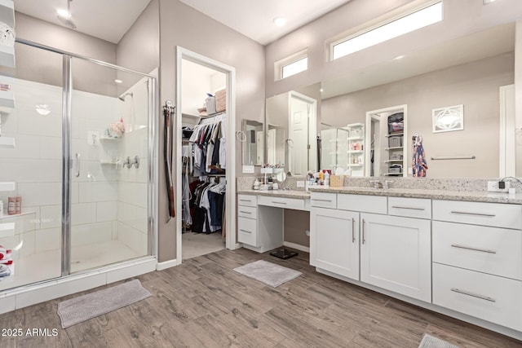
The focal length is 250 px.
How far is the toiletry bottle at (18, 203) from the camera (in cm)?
246.9
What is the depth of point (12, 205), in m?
2.436
